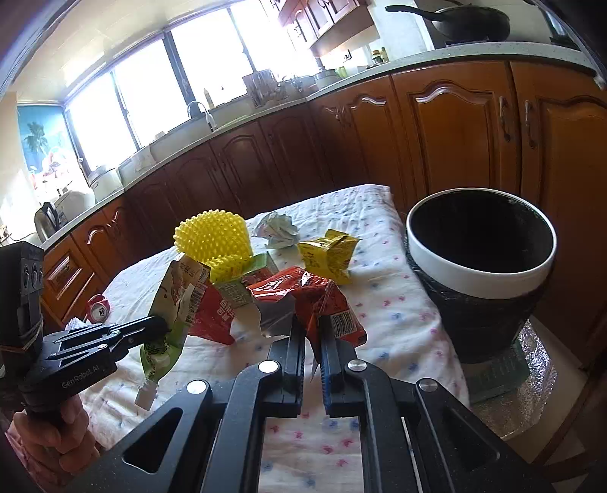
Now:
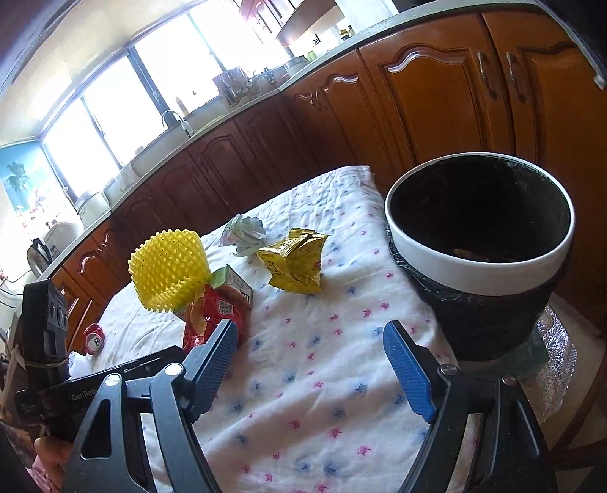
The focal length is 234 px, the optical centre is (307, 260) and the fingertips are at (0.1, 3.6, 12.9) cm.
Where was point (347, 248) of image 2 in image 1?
[371, 252]
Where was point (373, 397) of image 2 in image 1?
[393, 363]
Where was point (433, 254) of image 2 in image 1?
[441, 261]
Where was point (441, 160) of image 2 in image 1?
[455, 191]
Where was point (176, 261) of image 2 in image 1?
[222, 239]
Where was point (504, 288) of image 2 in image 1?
[493, 293]
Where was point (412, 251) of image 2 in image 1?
[425, 258]
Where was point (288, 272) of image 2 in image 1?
[326, 264]
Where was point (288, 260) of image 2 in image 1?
[326, 254]
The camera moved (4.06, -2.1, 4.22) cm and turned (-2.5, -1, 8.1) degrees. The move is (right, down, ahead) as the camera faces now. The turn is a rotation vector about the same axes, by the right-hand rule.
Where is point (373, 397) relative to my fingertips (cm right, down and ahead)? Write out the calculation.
In image 1: (393, 363)
Lens distortion: too large to triangulate
Depth ≈ 12.3 cm
Right of the camera ≈ 4.1 cm
Down from the camera ≈ 8.5 cm
From the fingertips = (right, down, depth) - fingertips = (4.1, 8.5, 12.3) - (0.1, 3.6, 12.9) = (4.0, 4.9, -0.6) cm
Would closing now pinch that exact spot? no
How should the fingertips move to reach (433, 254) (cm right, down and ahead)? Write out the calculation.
In image 1: (441, 261)
Lens distortion: too large to triangulate
Depth ≈ 14.9 cm
Right of the camera ≈ 9.0 cm
Down from the camera ≈ -0.4 cm
From the fingertips = (right, down, depth) - fingertips = (9.0, -0.4, 14.9) - (0.1, 3.6, 12.9) = (8.9, -4.0, 2.0) cm
Would closing now pinch that exact spot? no
